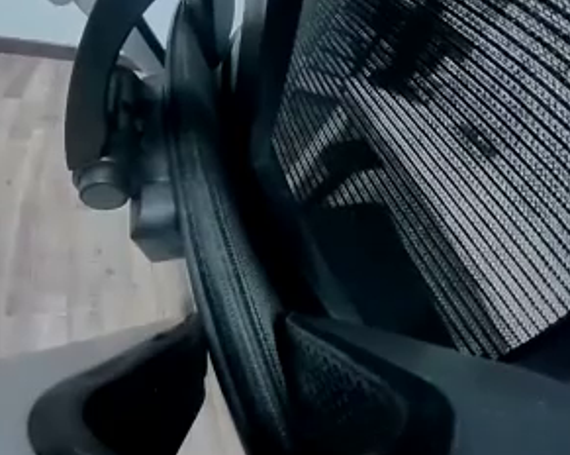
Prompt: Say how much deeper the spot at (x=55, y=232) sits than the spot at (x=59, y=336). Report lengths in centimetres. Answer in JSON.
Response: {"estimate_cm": 11.5}

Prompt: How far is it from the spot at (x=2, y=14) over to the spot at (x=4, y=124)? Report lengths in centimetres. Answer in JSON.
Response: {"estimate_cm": 67.0}

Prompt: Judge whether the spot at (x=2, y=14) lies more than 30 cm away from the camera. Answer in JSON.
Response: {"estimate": true}

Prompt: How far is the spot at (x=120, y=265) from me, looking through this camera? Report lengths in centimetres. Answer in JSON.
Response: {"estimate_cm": 89.3}

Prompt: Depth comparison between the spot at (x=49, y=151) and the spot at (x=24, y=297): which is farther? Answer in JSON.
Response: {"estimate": "spot at (x=49, y=151)"}

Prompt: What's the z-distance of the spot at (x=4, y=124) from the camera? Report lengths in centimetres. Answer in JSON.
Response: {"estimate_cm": 84.6}

